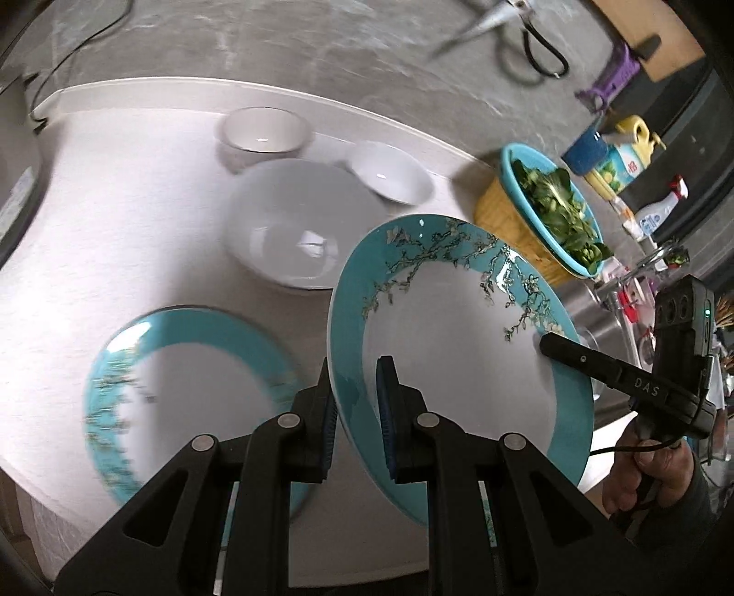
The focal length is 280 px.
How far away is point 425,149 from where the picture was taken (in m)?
0.437

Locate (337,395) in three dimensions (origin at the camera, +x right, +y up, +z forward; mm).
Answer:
(-8, -35, 100)

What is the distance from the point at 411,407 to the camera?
86 mm

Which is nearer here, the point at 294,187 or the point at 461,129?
the point at 294,187

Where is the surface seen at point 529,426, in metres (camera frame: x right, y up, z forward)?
(0.113, -0.086, 0.152)

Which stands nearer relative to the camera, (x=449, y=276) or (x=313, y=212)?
(x=449, y=276)

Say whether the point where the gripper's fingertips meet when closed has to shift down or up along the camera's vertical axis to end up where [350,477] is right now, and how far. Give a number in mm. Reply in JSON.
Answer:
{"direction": "down", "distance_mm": 110}

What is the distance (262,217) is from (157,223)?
0.121 m

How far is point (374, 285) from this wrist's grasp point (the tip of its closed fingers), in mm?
50

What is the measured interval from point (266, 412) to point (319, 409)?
13.1 centimetres

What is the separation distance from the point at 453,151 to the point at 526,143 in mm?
152

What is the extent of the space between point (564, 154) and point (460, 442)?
0.603 m

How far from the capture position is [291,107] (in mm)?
371

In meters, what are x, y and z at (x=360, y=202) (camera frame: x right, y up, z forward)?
(0.000, 0.104, 0.302)

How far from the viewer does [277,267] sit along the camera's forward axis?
26.7 cm

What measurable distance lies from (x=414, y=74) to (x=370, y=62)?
6.8 centimetres

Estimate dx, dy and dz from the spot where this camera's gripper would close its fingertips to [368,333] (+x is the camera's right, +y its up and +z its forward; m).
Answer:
(0.005, 0.017, 0.017)

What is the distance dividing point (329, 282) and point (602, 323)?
34.34 inches

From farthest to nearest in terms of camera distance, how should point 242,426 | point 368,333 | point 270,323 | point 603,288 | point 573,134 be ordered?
1. point 603,288
2. point 573,134
3. point 270,323
4. point 242,426
5. point 368,333

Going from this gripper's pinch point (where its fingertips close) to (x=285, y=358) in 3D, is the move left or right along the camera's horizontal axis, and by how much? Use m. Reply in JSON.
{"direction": "left", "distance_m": 0.060}

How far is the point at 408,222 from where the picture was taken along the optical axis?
170mm

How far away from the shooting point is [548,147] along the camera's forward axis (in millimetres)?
402

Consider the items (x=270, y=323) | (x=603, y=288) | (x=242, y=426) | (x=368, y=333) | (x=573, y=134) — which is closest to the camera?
(x=368, y=333)

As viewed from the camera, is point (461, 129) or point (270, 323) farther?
point (461, 129)

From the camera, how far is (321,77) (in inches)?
13.34

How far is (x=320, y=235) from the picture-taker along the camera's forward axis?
302 millimetres

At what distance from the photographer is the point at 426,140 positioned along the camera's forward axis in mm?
420
